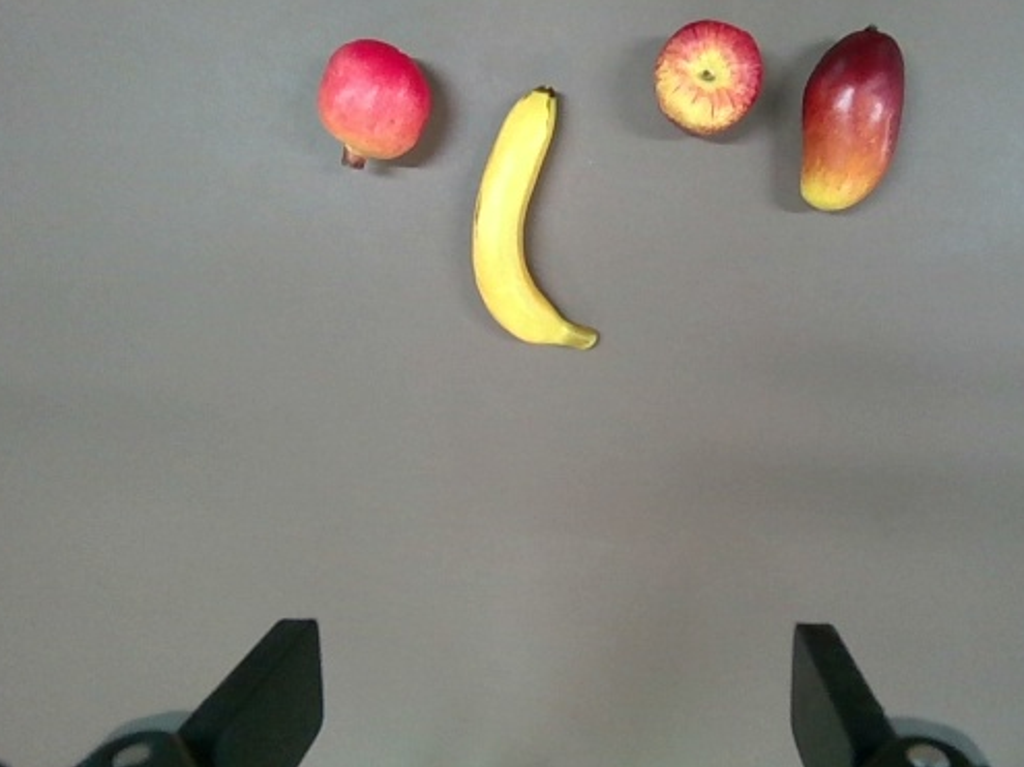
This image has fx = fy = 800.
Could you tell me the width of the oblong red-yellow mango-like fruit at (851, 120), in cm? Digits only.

6.5

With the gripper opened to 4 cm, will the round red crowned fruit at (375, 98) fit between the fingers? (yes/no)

no

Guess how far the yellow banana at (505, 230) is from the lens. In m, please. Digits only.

0.575

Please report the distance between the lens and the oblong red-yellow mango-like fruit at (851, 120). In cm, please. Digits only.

53.1

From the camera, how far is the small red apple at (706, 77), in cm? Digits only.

52.4

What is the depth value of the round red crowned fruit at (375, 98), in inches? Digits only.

21.1

